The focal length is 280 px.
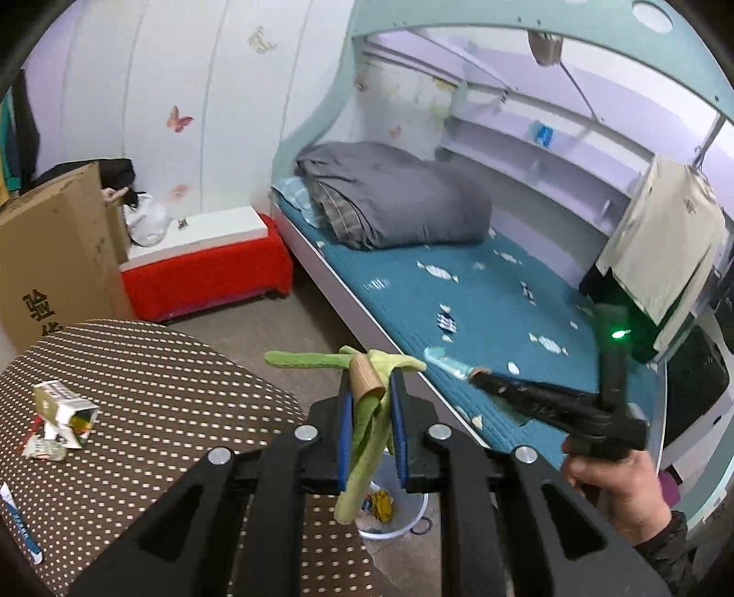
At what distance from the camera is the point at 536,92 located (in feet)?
3.471

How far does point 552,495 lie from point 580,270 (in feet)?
5.377

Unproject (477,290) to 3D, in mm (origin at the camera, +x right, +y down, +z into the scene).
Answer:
(414, -61, 1024)

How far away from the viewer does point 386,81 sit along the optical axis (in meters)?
1.210

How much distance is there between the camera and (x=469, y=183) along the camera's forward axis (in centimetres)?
122.4

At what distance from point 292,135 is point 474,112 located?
1193 millimetres

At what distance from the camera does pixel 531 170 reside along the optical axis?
121.3 cm

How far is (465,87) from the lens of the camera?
4.647 feet

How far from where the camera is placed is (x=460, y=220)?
3.940ft

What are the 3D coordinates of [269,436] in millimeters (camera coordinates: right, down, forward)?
(-88, 114, 219)

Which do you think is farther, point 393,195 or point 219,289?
point 219,289

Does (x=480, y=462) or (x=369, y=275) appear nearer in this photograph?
(x=480, y=462)

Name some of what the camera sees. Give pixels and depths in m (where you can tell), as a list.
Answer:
- teal quilt (482, 294): 1.006 m
- cardboard box (51, 257)
- dotted table (161, 368): 0.238 m
- white waste bin (390, 515): 0.677 m
- green peel (367, 423): 0.112 m
- red bench (207, 271): 1.043 m

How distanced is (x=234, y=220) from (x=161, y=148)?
534 mm

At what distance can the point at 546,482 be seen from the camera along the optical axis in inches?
2.01

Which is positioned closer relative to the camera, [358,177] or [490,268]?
[358,177]

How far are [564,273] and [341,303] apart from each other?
1.265 metres

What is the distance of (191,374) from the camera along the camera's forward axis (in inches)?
9.60
